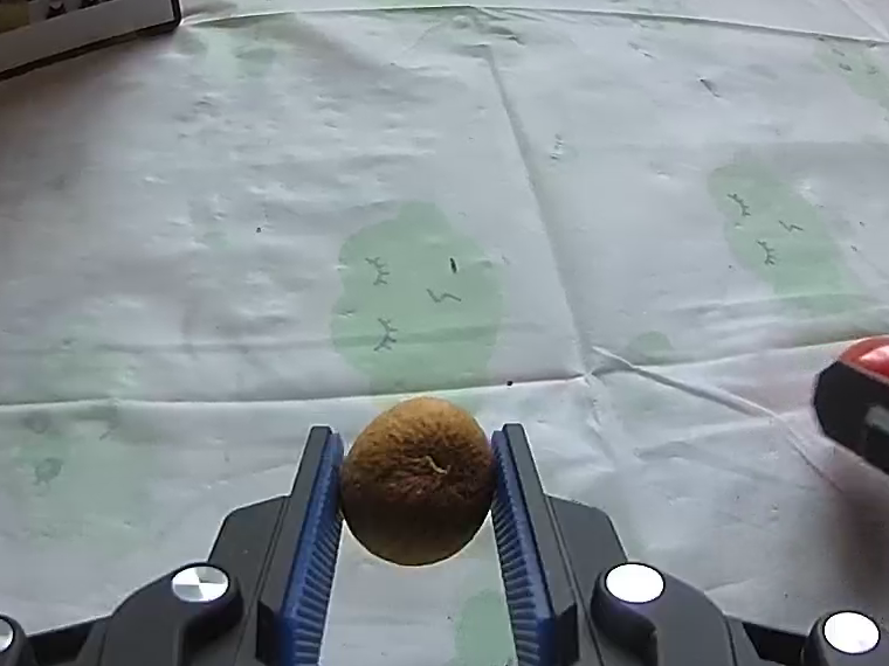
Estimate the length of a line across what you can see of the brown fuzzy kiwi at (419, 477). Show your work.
Actual size ≈ 2.8 cm
Edges: (384, 560), (452, 402)
Size in the image = √((452 - 384)² + (560 - 402)²) = 172 px
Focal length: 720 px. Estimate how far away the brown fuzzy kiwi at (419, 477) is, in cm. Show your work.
Distance = focal length · actual size / size in the image = 720 · 2.8 / 172 = 11.7 cm
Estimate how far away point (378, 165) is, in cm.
22.8
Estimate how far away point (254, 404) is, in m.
0.167
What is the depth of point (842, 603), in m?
0.132
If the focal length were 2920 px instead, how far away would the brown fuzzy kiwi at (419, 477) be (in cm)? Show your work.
Distance = focal length · actual size / size in the image = 2920 · 2.8 / 172 = 47.5 cm
